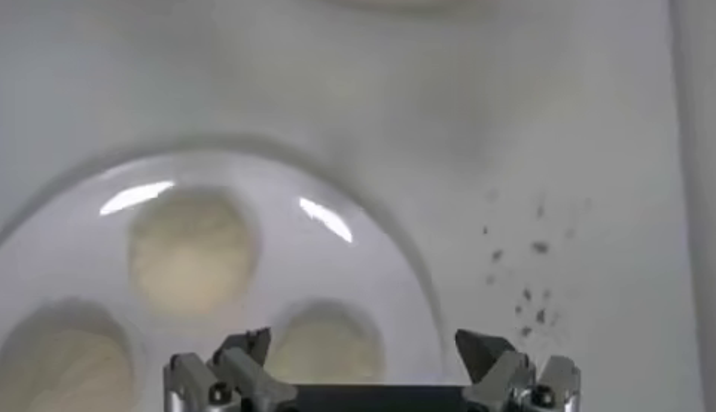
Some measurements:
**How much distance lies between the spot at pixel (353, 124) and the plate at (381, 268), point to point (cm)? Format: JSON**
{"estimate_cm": 11.3}

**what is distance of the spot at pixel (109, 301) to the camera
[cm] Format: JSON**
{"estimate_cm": 31.4}

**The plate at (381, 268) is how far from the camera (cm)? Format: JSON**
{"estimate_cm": 35.7}

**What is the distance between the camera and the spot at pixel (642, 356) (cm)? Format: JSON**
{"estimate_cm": 39.7}

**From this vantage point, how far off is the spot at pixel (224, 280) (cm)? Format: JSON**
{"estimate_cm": 33.5}

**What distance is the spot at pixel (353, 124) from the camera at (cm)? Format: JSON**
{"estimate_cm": 37.9}

